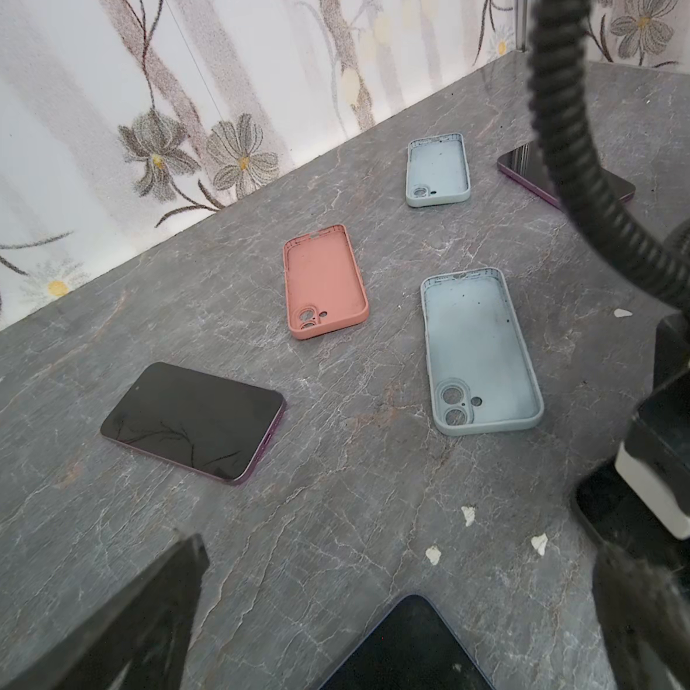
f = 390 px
Measured at the fingertips, my distance to the black phone @ x=202, y=420 is 26.1 cm.
